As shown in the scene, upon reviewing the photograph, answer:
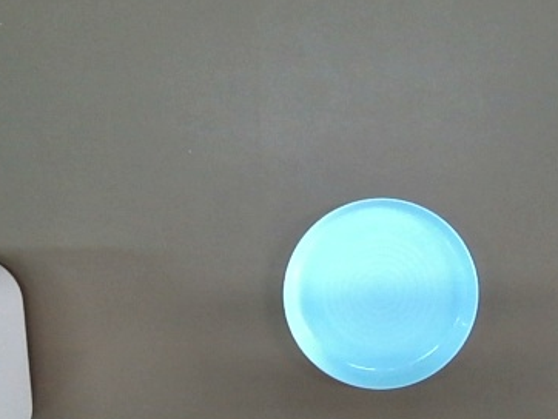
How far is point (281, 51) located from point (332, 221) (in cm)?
16.4

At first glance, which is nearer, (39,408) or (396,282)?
(396,282)

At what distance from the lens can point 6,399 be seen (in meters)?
0.54

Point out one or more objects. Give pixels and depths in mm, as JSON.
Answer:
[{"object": "bare blue plate", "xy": [381, 291], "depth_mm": 567}]

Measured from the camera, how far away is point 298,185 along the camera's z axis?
1.891 feet

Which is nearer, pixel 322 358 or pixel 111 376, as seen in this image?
pixel 322 358

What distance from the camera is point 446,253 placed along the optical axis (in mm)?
557

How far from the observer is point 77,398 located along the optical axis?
2.007 feet

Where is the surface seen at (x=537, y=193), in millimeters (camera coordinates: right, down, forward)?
(245, -16, 550)

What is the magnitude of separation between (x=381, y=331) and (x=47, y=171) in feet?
1.18

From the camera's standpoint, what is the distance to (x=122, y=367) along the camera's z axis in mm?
605

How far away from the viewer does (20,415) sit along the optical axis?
57.1cm

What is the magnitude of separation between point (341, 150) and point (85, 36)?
0.26 meters

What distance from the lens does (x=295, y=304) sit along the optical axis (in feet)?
1.86

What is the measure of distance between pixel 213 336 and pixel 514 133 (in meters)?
0.35

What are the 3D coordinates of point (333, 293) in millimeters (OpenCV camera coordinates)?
(53, 82, 571)

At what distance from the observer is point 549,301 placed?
552mm
